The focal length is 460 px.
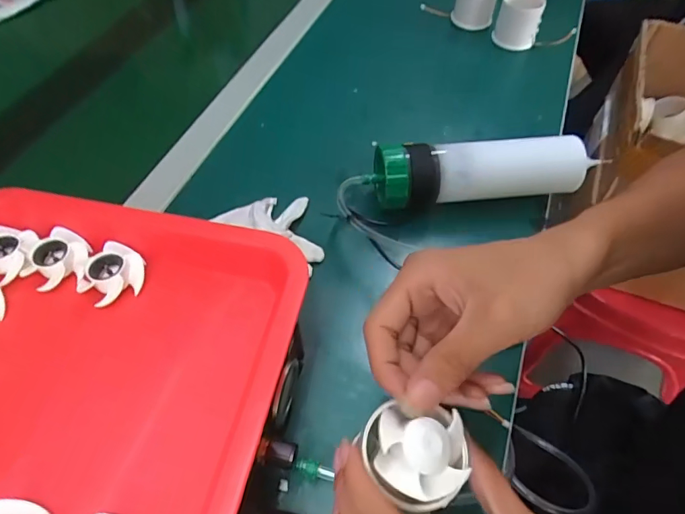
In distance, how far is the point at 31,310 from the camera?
1.020 ft

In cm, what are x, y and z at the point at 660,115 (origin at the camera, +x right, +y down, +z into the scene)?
(49.9, -22.2, 71.7)

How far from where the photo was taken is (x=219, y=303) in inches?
12.25

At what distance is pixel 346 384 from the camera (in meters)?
0.346

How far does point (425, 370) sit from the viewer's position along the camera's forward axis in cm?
21.6

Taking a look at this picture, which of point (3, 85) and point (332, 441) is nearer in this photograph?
point (332, 441)

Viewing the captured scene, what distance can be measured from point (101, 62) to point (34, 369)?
3.039 feet

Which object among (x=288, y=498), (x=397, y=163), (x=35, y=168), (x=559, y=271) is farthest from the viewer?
(x=35, y=168)

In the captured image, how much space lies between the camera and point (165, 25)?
3.155 ft

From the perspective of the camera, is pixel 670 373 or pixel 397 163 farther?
pixel 670 373

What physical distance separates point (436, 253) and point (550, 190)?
0.854 feet

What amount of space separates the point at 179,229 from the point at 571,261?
9.62 inches

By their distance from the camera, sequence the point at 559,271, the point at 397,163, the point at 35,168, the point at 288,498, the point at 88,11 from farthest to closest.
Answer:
the point at 35,168 > the point at 88,11 > the point at 397,163 > the point at 288,498 > the point at 559,271

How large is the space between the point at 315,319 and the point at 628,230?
23.0 centimetres

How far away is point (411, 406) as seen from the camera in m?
0.215

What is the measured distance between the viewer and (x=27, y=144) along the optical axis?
1.080 m

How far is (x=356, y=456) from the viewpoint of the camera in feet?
0.706

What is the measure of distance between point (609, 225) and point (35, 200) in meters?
0.381

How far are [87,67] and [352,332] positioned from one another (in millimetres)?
971

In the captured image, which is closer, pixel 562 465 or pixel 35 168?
pixel 562 465

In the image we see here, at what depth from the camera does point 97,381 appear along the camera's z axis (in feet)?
0.963

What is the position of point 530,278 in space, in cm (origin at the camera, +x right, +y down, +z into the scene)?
(9.2, 1.0, 22.4)

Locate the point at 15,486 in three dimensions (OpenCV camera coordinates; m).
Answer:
(-0.180, 0.126, 0.251)
